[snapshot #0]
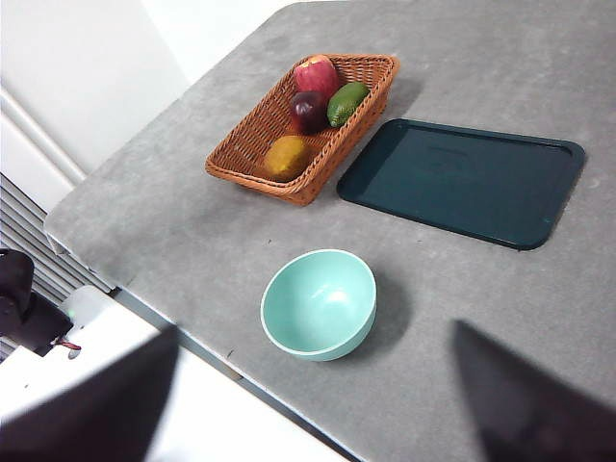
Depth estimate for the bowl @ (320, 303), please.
0.480m.
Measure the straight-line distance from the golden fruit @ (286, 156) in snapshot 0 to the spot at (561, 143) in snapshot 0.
0.342m.
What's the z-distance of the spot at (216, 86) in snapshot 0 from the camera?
0.931m.
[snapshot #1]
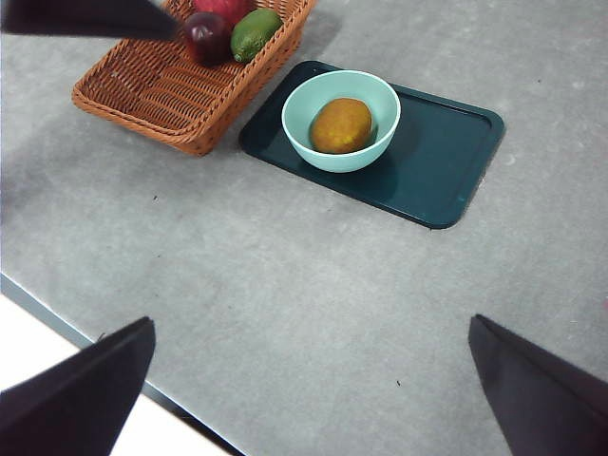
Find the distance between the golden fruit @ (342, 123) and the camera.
0.441m.
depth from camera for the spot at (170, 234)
0.454m.
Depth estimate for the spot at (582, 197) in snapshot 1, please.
0.416m.
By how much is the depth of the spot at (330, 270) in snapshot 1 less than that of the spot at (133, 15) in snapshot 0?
0.937m.
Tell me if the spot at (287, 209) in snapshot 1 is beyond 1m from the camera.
No.
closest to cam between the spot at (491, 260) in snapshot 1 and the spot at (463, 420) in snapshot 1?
The spot at (463, 420) in snapshot 1.
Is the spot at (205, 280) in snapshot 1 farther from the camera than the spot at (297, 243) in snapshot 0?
No.
